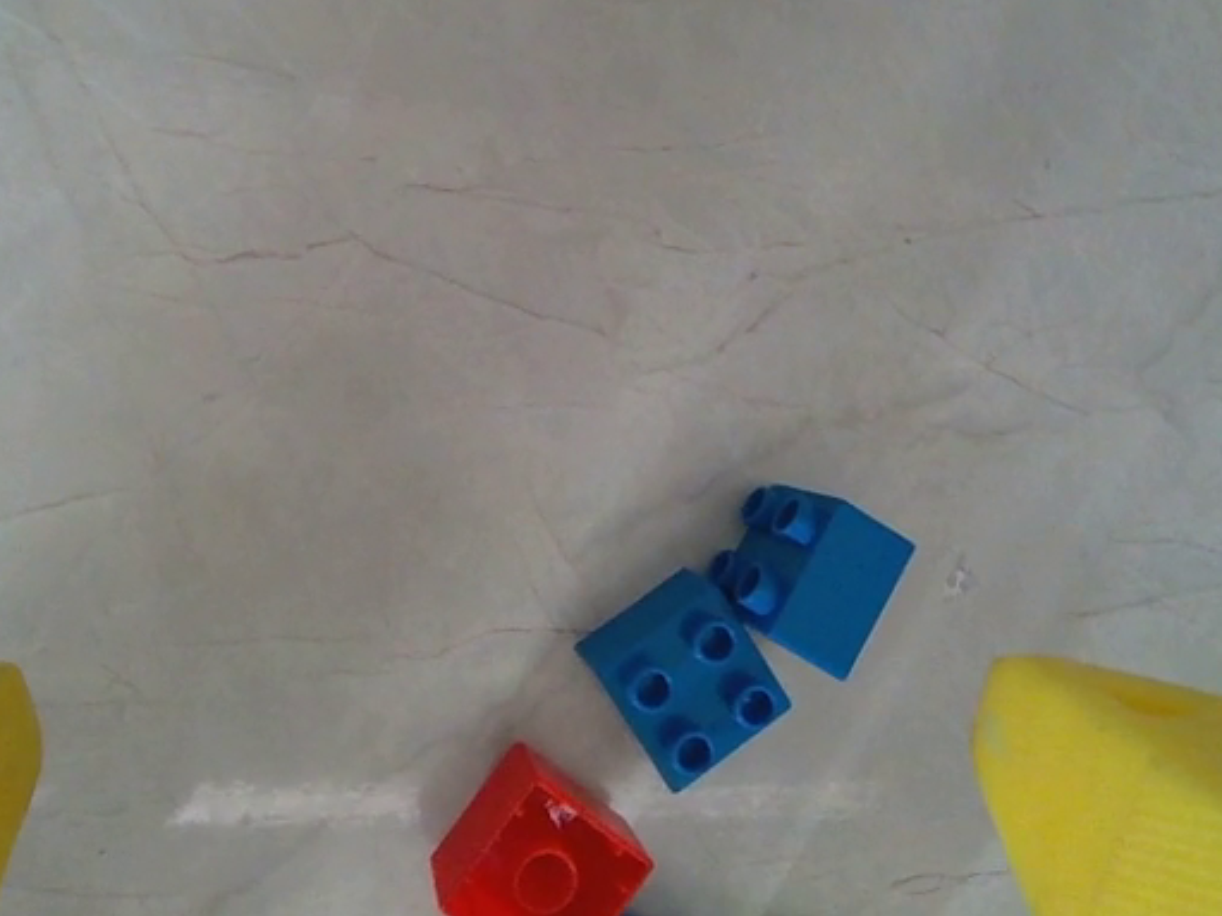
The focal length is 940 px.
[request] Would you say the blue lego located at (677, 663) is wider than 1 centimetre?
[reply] yep
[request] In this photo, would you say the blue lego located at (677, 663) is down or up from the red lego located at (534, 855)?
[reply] up
